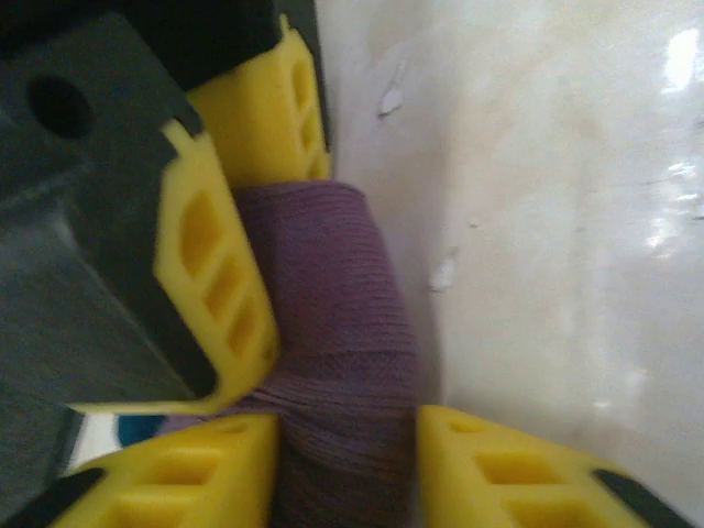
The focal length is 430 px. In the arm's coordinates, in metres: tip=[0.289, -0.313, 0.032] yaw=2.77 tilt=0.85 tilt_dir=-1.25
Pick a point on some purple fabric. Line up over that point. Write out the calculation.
Purple fabric: at (341, 391)
Going straight down, the gripper lands at: (348, 425)
Offset right in the picture ≈ 0.003 m
Offset up in the picture ≈ 0.009 m
Picture right, in the arm's axes = (cos(yaw), sin(yaw)) = (cos(2.77), sin(2.77)) = (-0.932, 0.363)
Picture up, in the arm's axes = (-sin(yaw), cos(yaw)) = (-0.363, -0.932)
Move = offset right × picture right + offset up × picture up = 0.003 × (-0.932, 0.363) + 0.009 × (-0.363, -0.932) = (-0.006, -0.007) m
New position = tip + move = (0.289, -0.313) + (-0.006, -0.007) = (0.283, -0.320) m
Distance to move = √((-0.006)² + (-0.007)²) = 0.009 m
Lined up before moving (within 0.02 m)? 0.009 < 0.02, so yes
